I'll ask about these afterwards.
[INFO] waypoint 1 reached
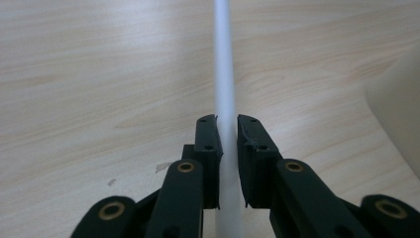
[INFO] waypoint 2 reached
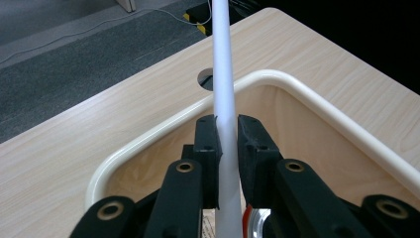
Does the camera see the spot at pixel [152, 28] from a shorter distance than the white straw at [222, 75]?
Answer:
no
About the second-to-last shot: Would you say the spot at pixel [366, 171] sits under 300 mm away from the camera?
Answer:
yes
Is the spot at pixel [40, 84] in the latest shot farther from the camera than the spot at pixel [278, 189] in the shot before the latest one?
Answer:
yes
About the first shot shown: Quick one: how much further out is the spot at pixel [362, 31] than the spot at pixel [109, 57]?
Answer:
around 37 mm
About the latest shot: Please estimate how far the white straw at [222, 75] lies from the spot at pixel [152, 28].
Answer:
around 1436 mm
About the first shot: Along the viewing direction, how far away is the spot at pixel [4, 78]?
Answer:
around 159 mm
